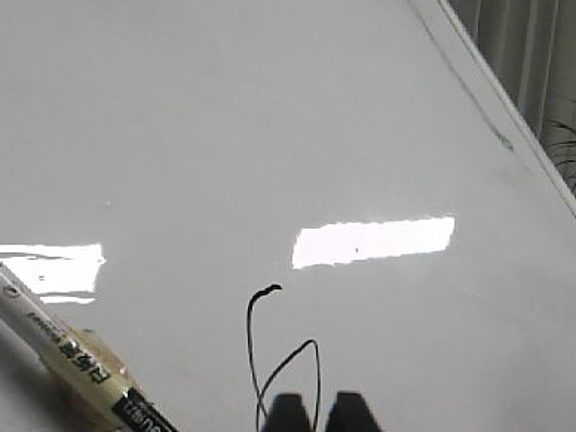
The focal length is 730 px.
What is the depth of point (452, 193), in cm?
56.8
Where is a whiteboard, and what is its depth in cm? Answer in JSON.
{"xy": [184, 112], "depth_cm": 42.9}
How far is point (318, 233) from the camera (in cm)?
44.2
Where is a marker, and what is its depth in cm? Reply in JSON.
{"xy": [74, 355], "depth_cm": 28.0}
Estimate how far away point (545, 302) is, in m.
0.56
